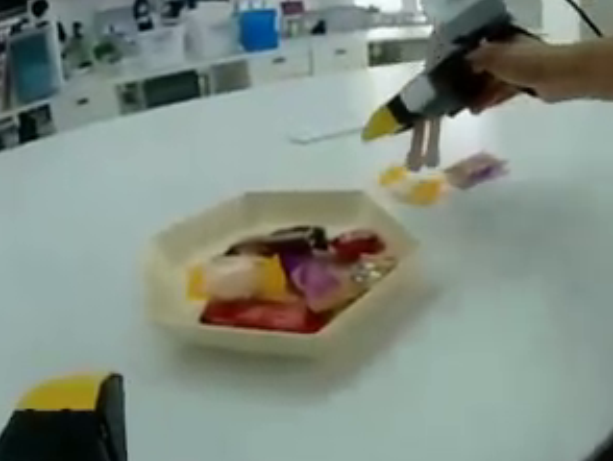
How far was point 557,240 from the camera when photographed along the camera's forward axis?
33.4 cm

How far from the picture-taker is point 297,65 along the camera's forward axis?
248.3 cm

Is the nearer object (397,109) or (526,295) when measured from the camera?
(526,295)

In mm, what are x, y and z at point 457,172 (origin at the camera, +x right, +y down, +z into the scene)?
(172, -66, 479)

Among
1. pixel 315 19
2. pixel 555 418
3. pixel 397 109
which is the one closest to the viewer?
pixel 555 418

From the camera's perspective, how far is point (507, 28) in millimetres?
319

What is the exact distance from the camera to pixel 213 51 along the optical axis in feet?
8.04

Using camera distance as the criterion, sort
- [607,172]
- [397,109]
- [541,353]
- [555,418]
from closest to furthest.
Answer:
[555,418] < [541,353] < [397,109] < [607,172]

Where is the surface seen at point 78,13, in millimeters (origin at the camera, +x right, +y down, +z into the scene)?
(-3656, -3140, 5525)

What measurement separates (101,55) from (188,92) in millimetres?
2374

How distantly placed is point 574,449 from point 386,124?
0.32 meters

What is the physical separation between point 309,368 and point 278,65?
2426 millimetres

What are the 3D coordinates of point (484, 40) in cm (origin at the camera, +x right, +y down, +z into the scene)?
(14.7, -15.9, 32.4)

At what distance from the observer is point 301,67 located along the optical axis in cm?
249.6

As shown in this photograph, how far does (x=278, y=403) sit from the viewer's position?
0.23 meters

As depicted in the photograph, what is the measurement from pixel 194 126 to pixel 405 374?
2.429 feet

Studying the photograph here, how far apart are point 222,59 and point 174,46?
29.0 cm

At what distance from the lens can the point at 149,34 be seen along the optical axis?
7.094ft

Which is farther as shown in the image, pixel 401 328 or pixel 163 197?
pixel 163 197

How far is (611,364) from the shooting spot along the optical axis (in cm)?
20.7

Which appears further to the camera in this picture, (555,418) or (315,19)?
(315,19)

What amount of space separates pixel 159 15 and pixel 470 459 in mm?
6916

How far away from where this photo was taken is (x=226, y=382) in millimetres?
254
